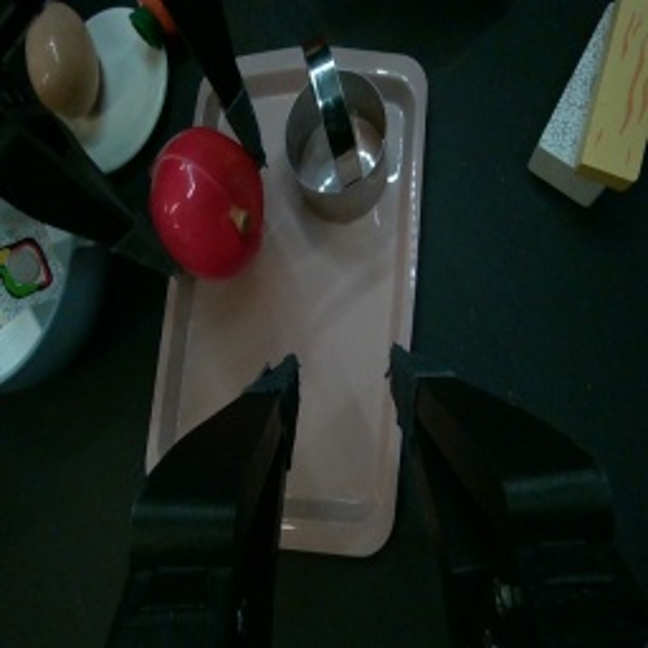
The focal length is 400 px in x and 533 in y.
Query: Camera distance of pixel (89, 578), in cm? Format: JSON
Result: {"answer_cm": 25.8}
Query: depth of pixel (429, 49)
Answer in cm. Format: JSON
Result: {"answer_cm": 25.5}
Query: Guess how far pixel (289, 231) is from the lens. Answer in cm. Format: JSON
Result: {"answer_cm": 26.0}
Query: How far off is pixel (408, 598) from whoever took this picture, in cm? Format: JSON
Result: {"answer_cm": 21.0}
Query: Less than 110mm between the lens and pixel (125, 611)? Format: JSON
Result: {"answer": true}
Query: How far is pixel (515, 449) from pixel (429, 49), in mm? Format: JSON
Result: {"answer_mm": 234}
